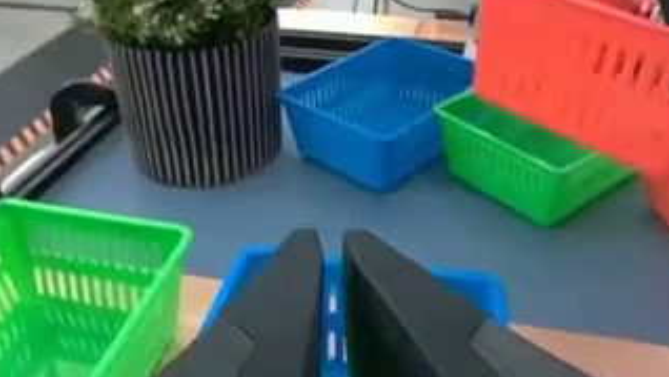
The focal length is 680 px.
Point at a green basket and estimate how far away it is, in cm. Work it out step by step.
Position in the image: (545, 175)
Endpoints: (442, 126), (591, 200)
Size in the image = √((591 − 442)² + (200 − 126)²) = 166 px
Physical size ≈ 11.1 cm
Depth = focal length × physical size ÷ size in the image = 680 × 11.1 ÷ 166 = 45.5 cm
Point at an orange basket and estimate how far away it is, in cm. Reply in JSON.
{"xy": [550, 36], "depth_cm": 30.2}
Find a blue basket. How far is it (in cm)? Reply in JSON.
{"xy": [362, 102], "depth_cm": 60.7}
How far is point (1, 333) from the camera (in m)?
0.347
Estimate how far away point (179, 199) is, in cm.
51.2
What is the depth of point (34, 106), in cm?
237.3
